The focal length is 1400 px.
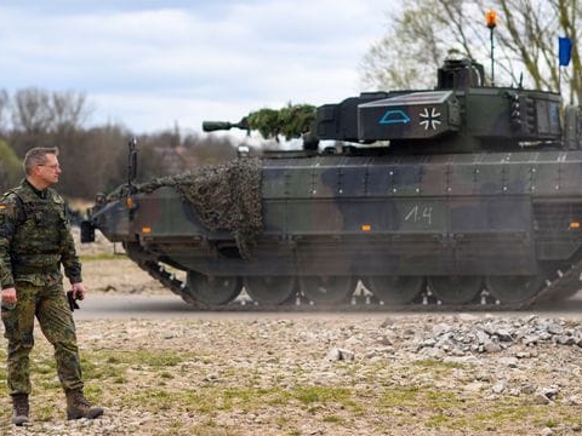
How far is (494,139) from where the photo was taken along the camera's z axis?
69.4 feet

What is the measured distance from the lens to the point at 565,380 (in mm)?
12107

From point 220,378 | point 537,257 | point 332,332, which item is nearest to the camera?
point 220,378

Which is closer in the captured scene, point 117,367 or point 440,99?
point 117,367

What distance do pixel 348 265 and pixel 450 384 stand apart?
8667mm

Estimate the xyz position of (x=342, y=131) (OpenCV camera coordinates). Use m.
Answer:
(0.80, -1.35, 21.68)

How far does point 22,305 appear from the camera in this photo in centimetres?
1041

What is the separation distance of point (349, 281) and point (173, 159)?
59129 mm

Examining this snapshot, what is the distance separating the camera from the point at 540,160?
1983 centimetres

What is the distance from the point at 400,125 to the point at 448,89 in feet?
5.59

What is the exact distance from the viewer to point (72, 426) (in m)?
10.4

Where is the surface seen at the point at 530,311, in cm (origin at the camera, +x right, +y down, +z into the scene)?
(341, 134, 1984)

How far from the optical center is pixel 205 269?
21397 mm

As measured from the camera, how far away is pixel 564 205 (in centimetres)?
1972

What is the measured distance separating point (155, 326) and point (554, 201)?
6.15 metres

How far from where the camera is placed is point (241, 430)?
1032 cm

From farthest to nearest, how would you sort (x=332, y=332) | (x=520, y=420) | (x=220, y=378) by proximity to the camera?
(x=332, y=332) → (x=220, y=378) → (x=520, y=420)

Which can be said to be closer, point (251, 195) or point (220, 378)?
point (220, 378)

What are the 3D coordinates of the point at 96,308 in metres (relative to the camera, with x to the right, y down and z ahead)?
(-2.96, 1.37, 21.22)

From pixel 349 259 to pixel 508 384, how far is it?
8.95 m

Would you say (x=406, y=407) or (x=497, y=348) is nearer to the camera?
(x=406, y=407)

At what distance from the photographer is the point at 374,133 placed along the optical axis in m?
20.7

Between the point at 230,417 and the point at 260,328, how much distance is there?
5879mm
